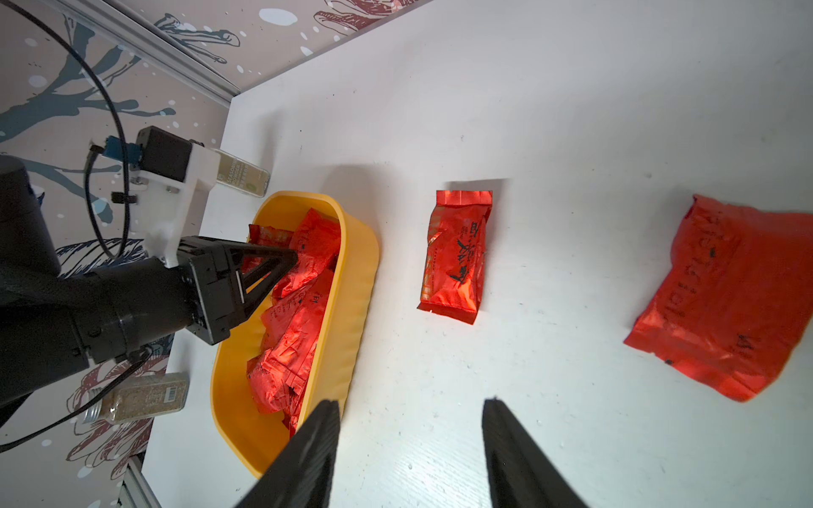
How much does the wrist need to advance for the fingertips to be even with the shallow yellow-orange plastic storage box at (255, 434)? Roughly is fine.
12 cm
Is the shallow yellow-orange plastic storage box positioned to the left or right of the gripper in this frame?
left
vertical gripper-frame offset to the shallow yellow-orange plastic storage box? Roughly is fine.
20 cm down
